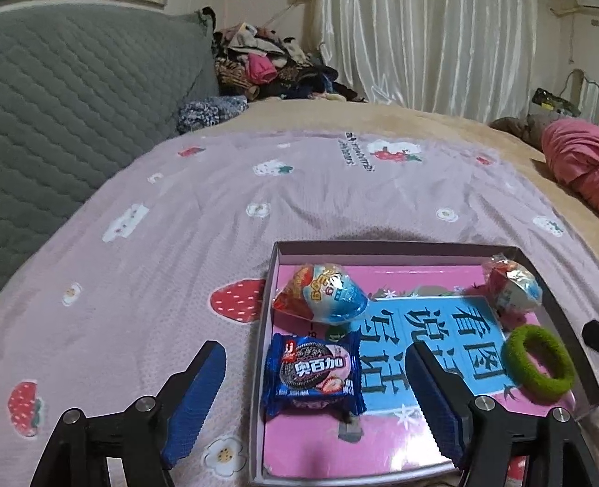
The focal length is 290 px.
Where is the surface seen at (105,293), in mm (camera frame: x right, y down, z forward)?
(-220, 50, 265)

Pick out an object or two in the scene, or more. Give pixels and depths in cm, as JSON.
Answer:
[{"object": "blue cookie packet", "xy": [314, 376], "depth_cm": 18.0}]

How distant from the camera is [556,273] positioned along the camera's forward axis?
0.28 m

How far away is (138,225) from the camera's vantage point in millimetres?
371

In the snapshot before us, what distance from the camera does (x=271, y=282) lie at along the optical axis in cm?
26.1

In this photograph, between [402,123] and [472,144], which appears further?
[402,123]

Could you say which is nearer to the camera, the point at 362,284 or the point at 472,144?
the point at 362,284

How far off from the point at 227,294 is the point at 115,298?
0.13 meters

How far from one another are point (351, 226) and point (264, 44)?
1.66 meters

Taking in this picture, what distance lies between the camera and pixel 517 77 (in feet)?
6.07

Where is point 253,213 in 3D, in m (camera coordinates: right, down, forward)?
(-0.062, -0.040, 0.383)

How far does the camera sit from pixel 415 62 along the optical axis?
1.90 metres

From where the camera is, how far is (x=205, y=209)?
1.300 feet

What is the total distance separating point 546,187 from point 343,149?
57.2cm

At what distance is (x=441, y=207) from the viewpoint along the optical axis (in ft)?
1.30

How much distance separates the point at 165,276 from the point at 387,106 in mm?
1323

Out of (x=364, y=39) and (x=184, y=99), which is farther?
(x=364, y=39)

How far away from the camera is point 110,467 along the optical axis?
12.3cm
